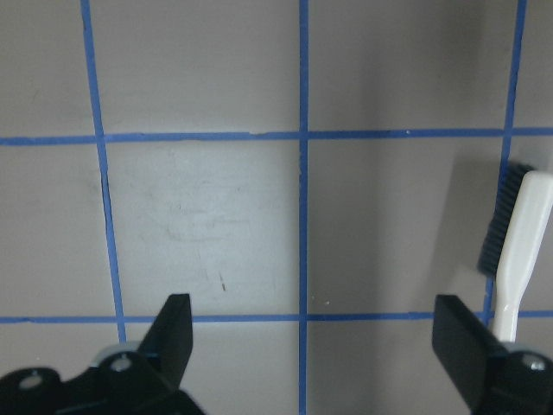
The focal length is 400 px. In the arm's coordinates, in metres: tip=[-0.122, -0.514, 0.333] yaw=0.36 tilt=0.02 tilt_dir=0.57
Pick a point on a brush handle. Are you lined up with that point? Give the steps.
Brush handle: at (534, 199)
Spot straight below the gripper: (293, 183)
Offset right in the image ≈ 0.257 m
Offset up in the image ≈ -0.013 m
Image right, in the arm's axes = (cos(yaw), sin(yaw)) = (cos(0.36), sin(0.36)) = (0.936, 0.352)
Image up, in the arm's axes = (-sin(yaw), cos(yaw)) = (-0.352, 0.936)
Move = offset right × image right + offset up × image up = 0.257 × (0.936, 0.352) + (-0.013) × (-0.352, 0.936) = (0.245, 0.078) m
New position = tip + move = (-0.122, -0.514) + (0.245, 0.078) = (0.123, -0.436) m
Distance to move = √(0.245² + 0.078²) = 0.257 m
Lined up (within 0.02 m)? 0.257 ≥ 0.02, so no
